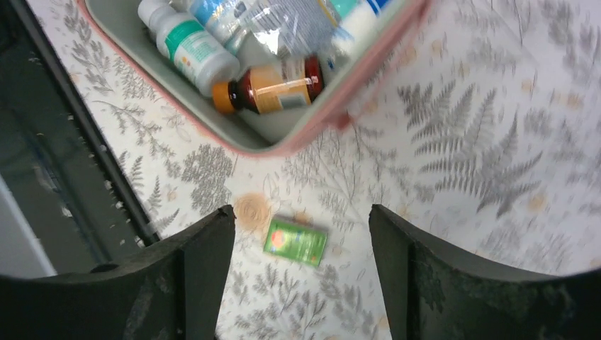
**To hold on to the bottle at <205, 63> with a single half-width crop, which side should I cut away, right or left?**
right

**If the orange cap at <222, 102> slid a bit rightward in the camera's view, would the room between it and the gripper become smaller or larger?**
smaller

